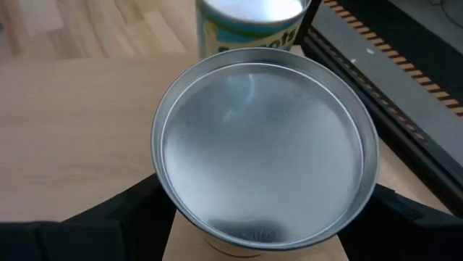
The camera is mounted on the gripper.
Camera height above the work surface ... 17.8 centimetres
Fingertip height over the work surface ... 7.4 centimetres
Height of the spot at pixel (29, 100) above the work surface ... 0.0 centimetres
